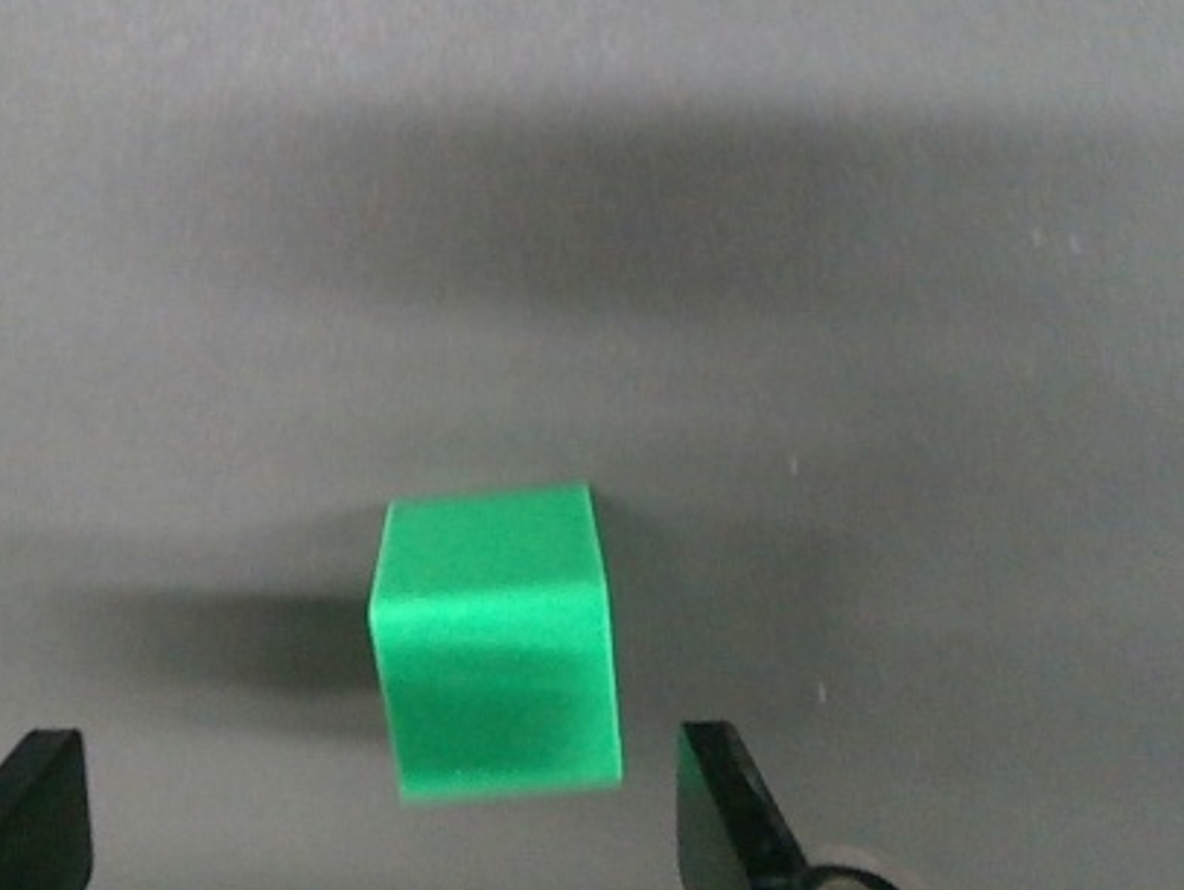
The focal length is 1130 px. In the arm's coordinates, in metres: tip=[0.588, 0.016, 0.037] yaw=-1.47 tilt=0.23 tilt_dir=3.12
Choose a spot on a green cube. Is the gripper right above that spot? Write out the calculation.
Green cube: pixel (503, 640)
Going straight down, the gripper lands at: (392, 773)
Offset right in the picture ≈ 0.017 m
Offset up in the picture ≈ 0.023 m
Picture right, in the arm's axes = (cos(yaw), sin(yaw)) = (cos(-1.47), sin(-1.47)) = (0.101, -0.995)
Picture up, in the arm's axes = (-sin(yaw), cos(yaw)) = (0.995, 0.101)
Move = offset right × picture right + offset up × picture up = 0.017 × (0.101, -0.995) + 0.023 × (0.995, 0.101) = (0.025, -0.015) m
New position = tip + move = (0.588, 0.016) + (0.025, -0.015) = (0.613, 0.001) m
Length of the move = √(0.025² + (-0.015)²) = 0.029 m
Lined up (within 0.02 m)? 0.029 ≥ 0.02, so no
